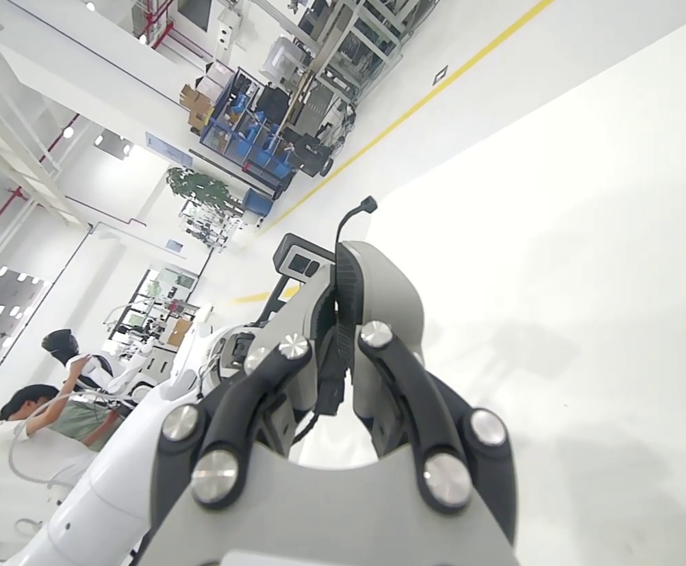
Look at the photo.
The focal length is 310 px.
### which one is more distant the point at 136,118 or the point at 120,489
I think the point at 136,118.

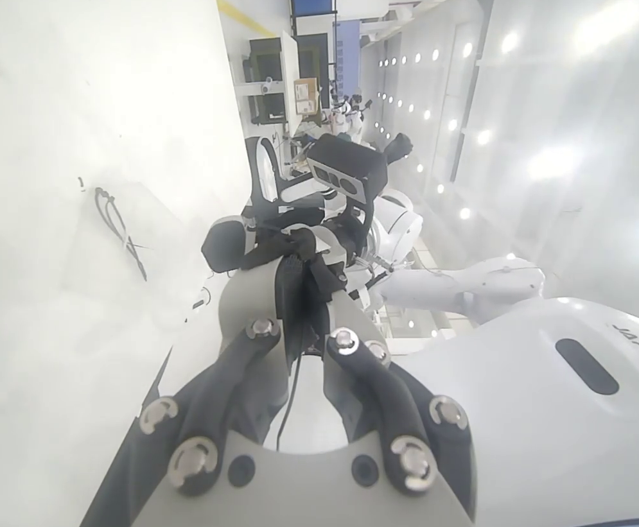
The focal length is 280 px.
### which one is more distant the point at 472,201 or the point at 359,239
I think the point at 472,201.

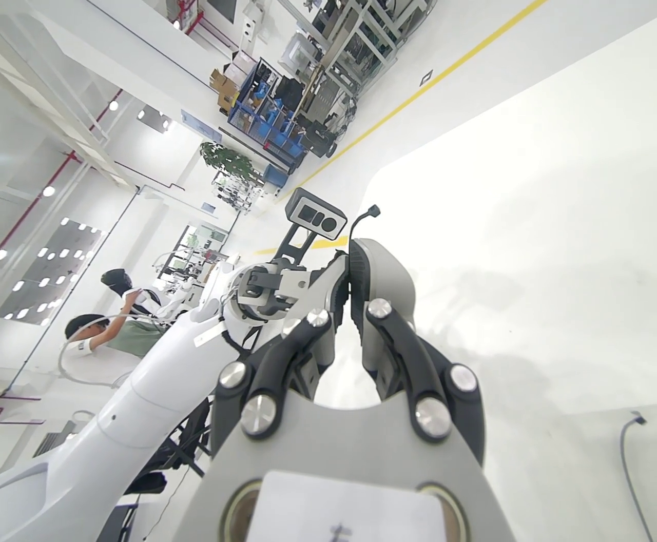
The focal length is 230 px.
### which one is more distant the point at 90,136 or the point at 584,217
I think the point at 90,136.

